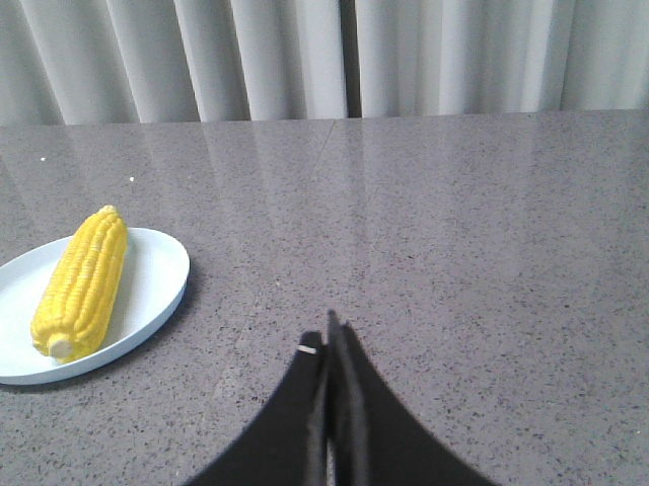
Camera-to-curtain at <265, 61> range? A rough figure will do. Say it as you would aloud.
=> seventy-five centimetres
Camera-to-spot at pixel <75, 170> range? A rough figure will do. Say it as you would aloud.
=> sixty-eight centimetres
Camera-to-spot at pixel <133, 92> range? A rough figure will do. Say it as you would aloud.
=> seventy-nine centimetres
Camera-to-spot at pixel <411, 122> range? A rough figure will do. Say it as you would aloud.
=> seventy-two centimetres
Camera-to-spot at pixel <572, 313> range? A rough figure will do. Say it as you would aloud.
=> thirty-six centimetres
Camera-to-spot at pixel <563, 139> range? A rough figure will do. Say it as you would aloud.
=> sixty-one centimetres
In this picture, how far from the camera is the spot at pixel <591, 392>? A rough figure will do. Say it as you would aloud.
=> thirty centimetres
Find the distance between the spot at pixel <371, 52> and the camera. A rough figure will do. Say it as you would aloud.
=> seventy-one centimetres
